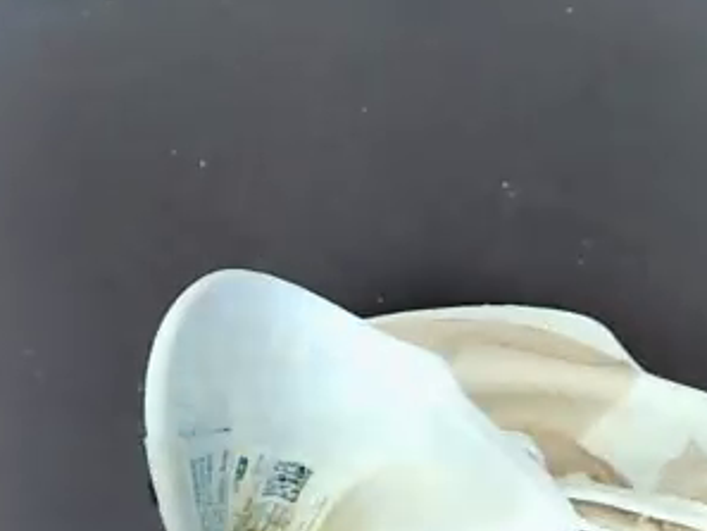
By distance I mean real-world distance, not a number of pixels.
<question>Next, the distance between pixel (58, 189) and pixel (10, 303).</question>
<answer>Straight line: 5.5 centimeters.</answer>
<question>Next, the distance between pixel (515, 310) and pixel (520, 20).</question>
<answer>Straight line: 11.2 centimeters.</answer>
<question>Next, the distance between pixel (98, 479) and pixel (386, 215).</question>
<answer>Straight line: 15.5 centimeters.</answer>
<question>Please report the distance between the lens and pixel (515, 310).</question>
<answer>Close to 15.9 centimeters.</answer>
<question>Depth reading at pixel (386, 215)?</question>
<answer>I'd say 17.3 centimeters.</answer>
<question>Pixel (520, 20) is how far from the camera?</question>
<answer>17.5 centimeters from the camera.</answer>
